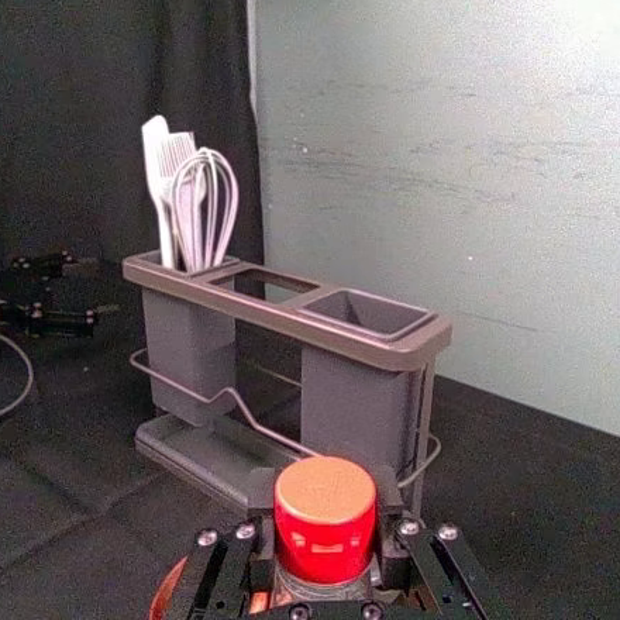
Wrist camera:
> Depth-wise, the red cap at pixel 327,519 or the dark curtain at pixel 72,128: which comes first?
red cap
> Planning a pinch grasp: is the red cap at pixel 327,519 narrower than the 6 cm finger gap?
yep
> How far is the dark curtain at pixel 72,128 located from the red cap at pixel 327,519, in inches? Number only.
35.6
